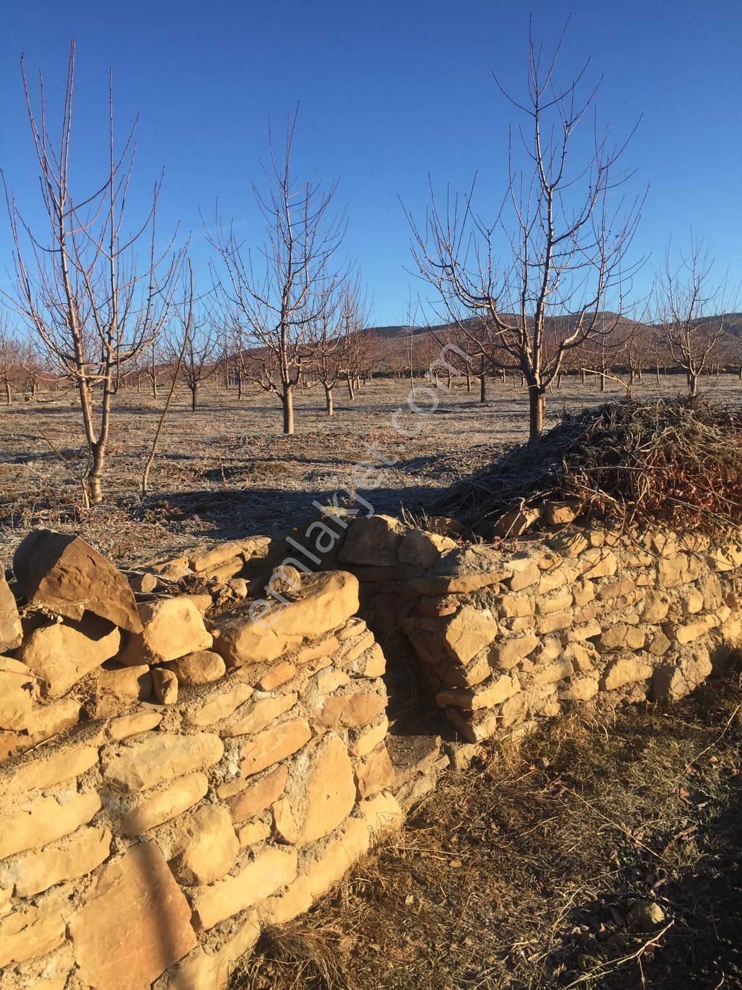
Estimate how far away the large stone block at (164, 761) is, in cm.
189.8
